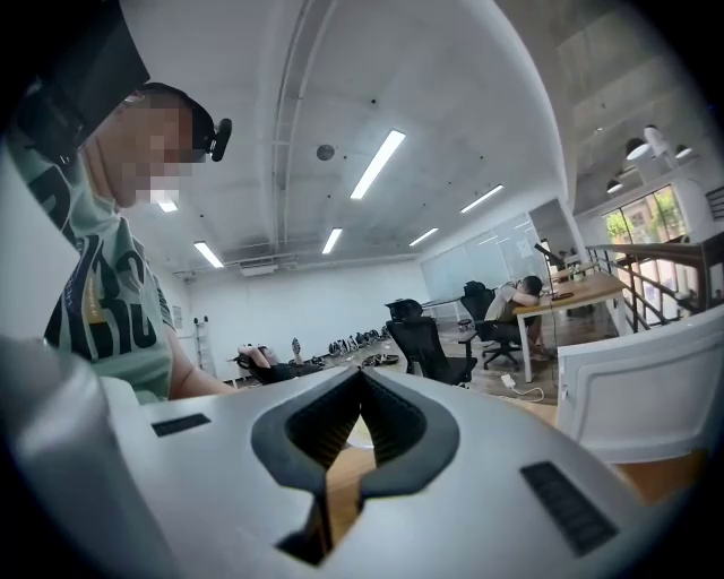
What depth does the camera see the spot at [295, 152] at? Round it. 2.1 metres
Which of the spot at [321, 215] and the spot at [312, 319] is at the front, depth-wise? the spot at [321, 215]
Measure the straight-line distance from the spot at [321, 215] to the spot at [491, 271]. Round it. 5.0 metres
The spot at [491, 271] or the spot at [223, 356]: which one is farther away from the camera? the spot at [491, 271]
